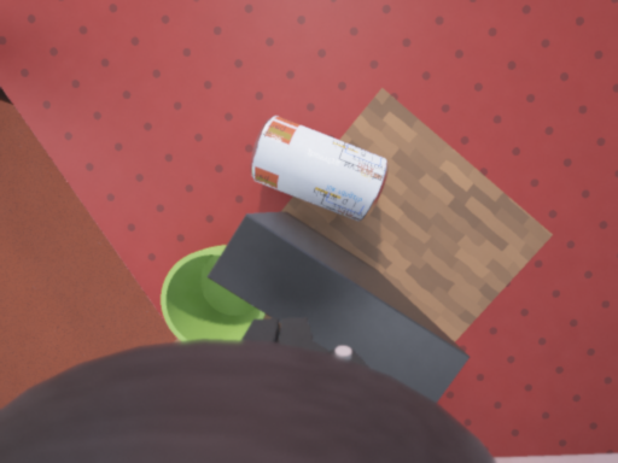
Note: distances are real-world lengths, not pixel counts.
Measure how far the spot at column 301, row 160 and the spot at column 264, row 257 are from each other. about 13.9 cm
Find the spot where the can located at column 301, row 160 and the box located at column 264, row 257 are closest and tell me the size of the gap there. about 1.9 cm
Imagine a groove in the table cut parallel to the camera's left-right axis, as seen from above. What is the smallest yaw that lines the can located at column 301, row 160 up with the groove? about 21°
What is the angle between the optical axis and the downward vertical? about 5°
